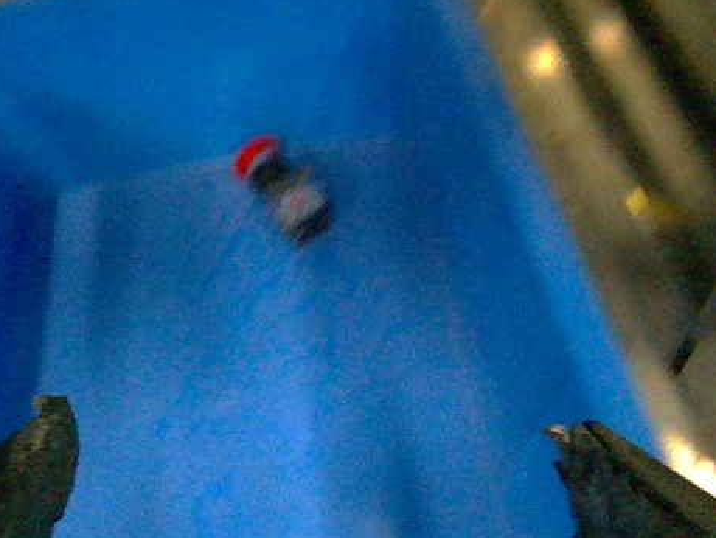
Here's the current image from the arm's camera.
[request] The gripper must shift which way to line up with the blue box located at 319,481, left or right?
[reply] right
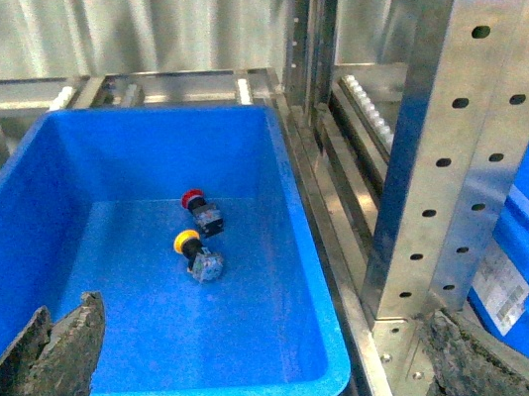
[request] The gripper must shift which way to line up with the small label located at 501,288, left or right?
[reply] right
